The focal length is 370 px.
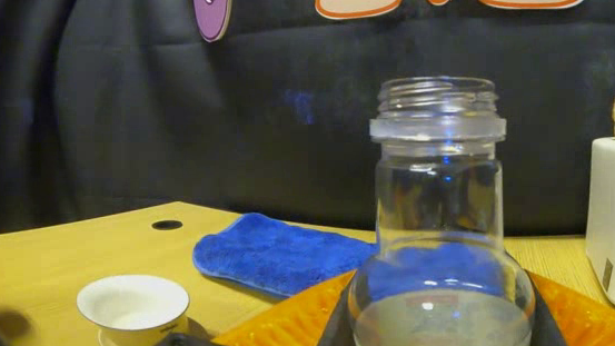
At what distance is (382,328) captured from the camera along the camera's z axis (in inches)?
4.13

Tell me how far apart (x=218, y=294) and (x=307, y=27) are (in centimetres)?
45.8

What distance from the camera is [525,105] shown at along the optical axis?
0.414m

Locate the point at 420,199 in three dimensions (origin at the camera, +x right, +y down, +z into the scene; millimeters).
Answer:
(33, 9, 99)

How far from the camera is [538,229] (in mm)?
450

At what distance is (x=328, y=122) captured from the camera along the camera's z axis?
56.3cm

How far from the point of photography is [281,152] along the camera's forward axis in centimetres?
60.9

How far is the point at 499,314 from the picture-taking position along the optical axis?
9.2 centimetres

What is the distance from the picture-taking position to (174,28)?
0.613m

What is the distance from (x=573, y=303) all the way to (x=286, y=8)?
598mm

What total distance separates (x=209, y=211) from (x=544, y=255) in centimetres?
59.7

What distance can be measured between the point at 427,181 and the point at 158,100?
661 millimetres

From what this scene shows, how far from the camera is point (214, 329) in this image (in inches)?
11.53

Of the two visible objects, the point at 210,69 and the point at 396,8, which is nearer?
the point at 396,8

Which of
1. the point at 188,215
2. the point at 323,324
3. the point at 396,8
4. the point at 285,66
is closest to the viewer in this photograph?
the point at 323,324

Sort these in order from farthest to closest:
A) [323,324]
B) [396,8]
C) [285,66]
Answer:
[285,66], [396,8], [323,324]

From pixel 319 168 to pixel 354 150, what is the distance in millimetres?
71

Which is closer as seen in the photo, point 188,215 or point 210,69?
point 210,69

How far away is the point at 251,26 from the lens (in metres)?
0.560

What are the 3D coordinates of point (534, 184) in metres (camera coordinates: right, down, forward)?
(0.324, 0.027, 0.436)

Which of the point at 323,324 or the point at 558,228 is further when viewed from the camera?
the point at 558,228

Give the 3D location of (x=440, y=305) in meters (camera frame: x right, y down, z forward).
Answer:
(0.037, 0.048, 0.097)

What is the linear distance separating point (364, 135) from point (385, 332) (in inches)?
18.20
